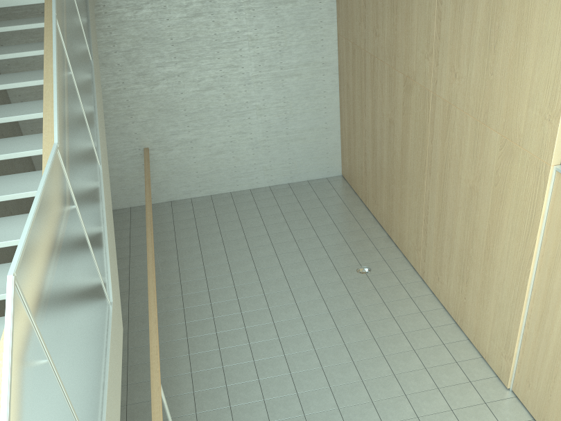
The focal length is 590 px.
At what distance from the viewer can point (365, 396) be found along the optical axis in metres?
5.24

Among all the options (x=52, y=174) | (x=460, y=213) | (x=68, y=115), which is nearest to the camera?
(x=52, y=174)

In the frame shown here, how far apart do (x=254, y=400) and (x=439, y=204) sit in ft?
9.29

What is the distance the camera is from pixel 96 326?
333 cm

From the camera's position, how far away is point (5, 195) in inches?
190

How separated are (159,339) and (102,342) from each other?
10.4 ft

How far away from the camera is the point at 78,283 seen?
3.17 meters

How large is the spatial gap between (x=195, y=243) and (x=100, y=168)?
3.69 metres

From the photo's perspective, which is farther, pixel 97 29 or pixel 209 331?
pixel 97 29

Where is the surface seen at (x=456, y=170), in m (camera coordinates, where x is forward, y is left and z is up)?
(5.94, -1.68, 0.37)

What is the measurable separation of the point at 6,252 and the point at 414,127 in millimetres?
4803

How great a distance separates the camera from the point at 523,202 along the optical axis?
474 cm

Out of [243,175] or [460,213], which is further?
[243,175]

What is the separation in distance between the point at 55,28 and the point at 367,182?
5.33 metres

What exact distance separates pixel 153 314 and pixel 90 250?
1676mm

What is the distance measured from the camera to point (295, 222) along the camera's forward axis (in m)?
8.96

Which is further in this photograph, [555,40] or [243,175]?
[243,175]

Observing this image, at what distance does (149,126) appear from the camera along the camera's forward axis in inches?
382

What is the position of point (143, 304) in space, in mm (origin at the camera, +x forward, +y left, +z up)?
(7187, 1657, -1100)

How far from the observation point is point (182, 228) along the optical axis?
9.12 meters

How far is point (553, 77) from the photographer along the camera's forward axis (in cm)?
431

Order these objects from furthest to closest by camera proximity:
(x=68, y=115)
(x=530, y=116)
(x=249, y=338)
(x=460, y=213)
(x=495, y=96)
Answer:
(x=249, y=338) > (x=460, y=213) > (x=495, y=96) > (x=530, y=116) > (x=68, y=115)

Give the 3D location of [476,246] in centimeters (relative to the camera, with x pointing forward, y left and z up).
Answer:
(561, -183, -31)
